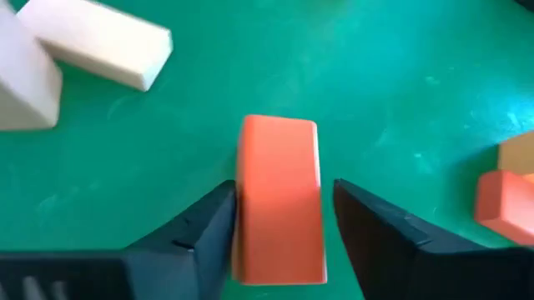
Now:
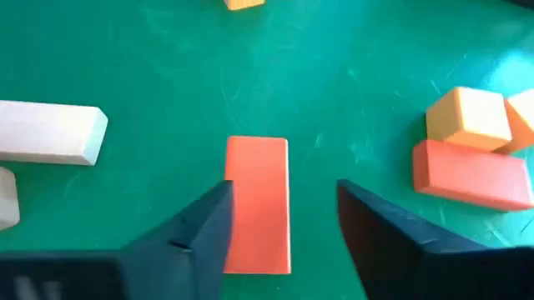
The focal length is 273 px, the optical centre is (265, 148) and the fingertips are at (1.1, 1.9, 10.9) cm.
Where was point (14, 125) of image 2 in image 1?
[72, 23]
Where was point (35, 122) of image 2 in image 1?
[99, 26]
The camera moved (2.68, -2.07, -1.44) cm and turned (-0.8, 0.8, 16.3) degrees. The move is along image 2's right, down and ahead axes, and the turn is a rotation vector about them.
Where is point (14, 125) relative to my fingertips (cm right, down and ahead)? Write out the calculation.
In image 1: (72, 23)
Lens distortion: small
Corrected for the turn = (72, 23) rotated by (0.8, -0.8, -16.3) degrees = (37, 78)
Parallax in y = 78 - 125 = -47 px
Pixels from centre = 78 - 148 = -70 px
Depth = (focal length × move down - pixels from centre × move ahead) / parallax = (273 × (-2.07) - (-70) × (-1.44)) / (-47) = (-565.11 - 100.8) / (-47) = -665.91 / (-47) = 14.2 cm
Right of the camera = (x - centre x) × depth / focal length = (14 - 265) × 14.2 / 273 = -13.1 cm
Down from the camera = (y - centre y) × depth / focal length = (125 - 148) × 14.2 / 273 = -1.2 cm
From the fingertips = (right, down, depth) - fingertips = (-13.1, -1.2, 14.2) - (1.1, 1.9, 10.9) = (-14.2, -3.1, 3.3) cm
Between the fingers? no
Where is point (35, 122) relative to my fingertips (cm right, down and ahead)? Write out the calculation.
In image 1: (99, 26)
Lens distortion: small
Corrected for the turn = (99, 26) rotated by (0.8, -0.8, -16.3) degrees = (64, 73)
Parallax in y = 73 - 122 = -49 px
Pixels from centre = 73 - 148 = -75 px
Depth = (focal length × move down - pixels from centre × move ahead) / parallax = (273 × (-2.07) - (-75) × (-1.44)) / (-49) = (-565.11 - 108) / (-49) = -673.11 / (-49) = 13.7 cm
Right of the camera ≈ -11.7 cm
Down from the camera ≈ -1.3 cm
From the fingertips = (right, down, depth) - fingertips = (-11.7, -1.3, 13.7) - (1.1, 1.9, 10.9) = (-12.8, -3.2, 2.8) cm
Between the fingers? no
